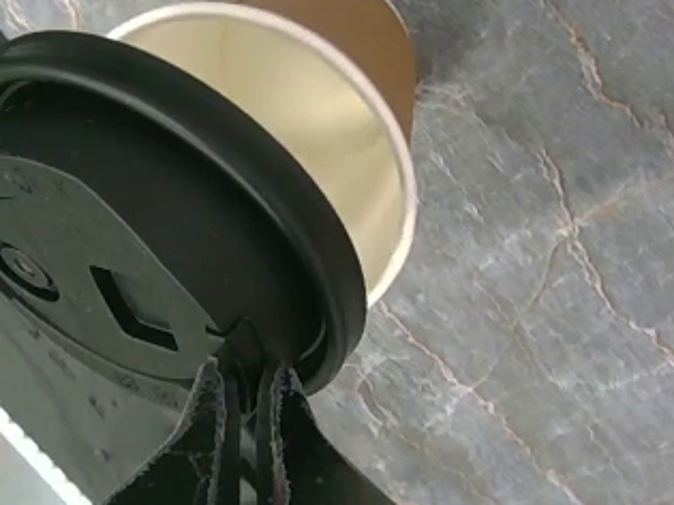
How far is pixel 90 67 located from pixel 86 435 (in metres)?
0.303

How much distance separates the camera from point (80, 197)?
12.9 centimetres

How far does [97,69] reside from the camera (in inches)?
5.05

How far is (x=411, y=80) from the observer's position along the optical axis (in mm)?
253

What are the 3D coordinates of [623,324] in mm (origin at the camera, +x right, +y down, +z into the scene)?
(100, 25, 301)

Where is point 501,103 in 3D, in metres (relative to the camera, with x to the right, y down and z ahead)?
(0.051, -0.046, 0.267)

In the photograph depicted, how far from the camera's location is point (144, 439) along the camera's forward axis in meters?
0.387

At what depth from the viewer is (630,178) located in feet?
0.891

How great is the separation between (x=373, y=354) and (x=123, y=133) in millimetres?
216

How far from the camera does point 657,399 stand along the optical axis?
12.42 inches

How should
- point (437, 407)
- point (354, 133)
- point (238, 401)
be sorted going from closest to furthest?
point (238, 401)
point (354, 133)
point (437, 407)

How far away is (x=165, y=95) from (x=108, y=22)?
170 mm

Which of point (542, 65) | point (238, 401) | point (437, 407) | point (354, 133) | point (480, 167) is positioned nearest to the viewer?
point (238, 401)

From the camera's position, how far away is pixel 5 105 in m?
0.141

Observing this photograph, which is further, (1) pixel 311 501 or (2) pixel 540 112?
(2) pixel 540 112

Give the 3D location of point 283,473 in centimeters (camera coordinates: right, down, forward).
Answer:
(-0.6, 2.5, 9.2)

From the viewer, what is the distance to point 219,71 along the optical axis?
17.5 centimetres

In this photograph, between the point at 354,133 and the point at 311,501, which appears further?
the point at 354,133

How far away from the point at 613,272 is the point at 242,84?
0.547 ft

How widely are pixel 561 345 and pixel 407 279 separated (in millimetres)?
61

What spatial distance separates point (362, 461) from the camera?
36.6cm

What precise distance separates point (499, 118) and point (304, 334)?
149 mm

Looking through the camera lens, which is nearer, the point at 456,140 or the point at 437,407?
the point at 456,140
